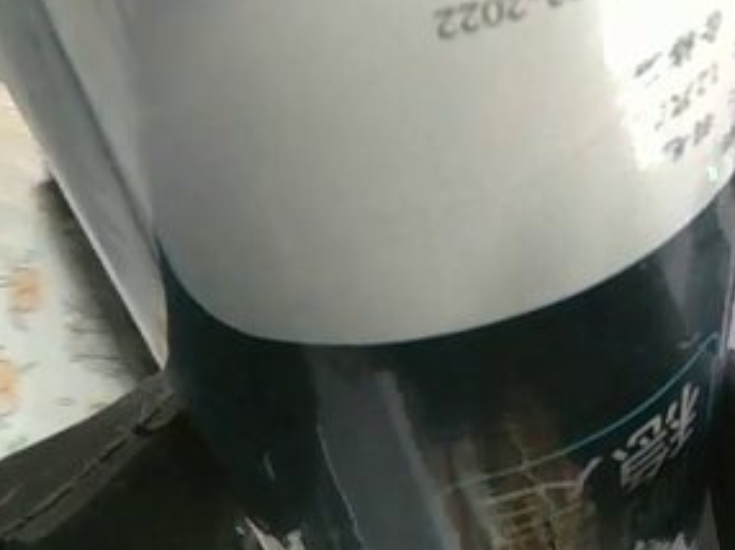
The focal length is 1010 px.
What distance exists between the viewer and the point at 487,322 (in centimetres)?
8.6

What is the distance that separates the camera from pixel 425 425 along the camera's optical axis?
9.5cm

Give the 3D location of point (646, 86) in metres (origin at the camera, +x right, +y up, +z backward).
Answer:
(0.021, 0.014, -0.074)

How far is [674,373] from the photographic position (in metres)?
0.102

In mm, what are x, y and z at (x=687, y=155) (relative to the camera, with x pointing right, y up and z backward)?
(27, 10, -82)

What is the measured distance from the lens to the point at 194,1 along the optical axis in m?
0.067

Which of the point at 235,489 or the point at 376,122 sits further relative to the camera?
the point at 235,489

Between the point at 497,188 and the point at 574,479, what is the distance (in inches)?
1.63

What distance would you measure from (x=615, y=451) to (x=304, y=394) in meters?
0.034

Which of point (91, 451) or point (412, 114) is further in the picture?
point (91, 451)

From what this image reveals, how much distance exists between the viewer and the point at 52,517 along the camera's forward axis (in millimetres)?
88

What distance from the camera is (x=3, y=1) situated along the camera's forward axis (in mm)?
75

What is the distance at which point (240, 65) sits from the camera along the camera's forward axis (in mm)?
69

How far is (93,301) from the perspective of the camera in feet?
1.336

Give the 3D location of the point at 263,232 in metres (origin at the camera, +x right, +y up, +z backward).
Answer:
(-0.008, 0.003, -0.080)

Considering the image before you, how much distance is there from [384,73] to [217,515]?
0.145 ft

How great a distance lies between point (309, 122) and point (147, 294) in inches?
1.25

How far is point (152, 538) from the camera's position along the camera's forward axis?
0.080m

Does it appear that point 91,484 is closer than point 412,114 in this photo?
No

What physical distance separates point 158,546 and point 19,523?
0.57 inches
